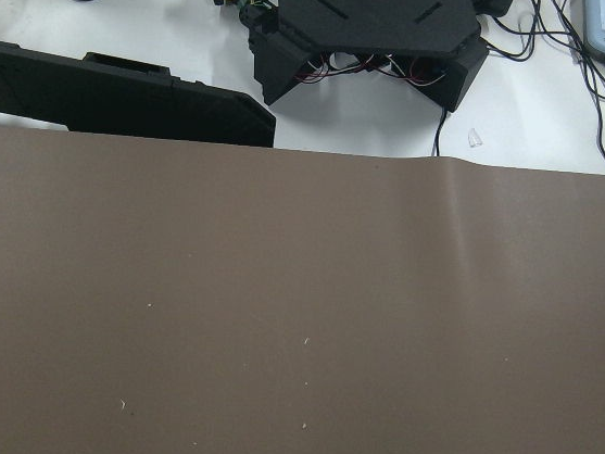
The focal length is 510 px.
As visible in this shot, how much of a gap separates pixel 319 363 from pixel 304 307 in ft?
0.17

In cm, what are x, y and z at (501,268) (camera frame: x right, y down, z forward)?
(20.2, 4.2, 51.4)

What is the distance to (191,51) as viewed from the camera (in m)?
0.70

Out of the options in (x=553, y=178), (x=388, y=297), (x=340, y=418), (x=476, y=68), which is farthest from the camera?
(x=476, y=68)

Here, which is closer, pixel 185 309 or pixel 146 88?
pixel 185 309

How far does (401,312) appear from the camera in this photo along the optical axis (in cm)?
48.5

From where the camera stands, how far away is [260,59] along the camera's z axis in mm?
628

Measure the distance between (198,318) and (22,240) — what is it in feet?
0.59

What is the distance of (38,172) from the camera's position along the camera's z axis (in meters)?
0.50

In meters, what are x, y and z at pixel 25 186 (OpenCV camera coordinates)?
(-0.269, -0.040, 0.490)

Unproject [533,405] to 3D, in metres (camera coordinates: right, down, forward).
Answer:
(0.212, 0.164, 0.465)

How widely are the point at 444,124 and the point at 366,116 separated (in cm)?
11.2

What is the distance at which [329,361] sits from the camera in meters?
0.46

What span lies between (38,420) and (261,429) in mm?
182

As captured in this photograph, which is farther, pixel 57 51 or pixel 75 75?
pixel 57 51

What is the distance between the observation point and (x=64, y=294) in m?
0.46

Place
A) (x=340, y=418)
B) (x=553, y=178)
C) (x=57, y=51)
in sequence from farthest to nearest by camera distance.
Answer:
(x=57, y=51)
(x=553, y=178)
(x=340, y=418)

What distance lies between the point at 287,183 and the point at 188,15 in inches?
14.21

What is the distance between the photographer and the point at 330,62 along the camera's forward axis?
2.345 feet

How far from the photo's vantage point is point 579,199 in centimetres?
55.6

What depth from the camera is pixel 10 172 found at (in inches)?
19.43

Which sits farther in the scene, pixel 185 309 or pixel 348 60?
pixel 348 60

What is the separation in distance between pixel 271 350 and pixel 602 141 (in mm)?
582
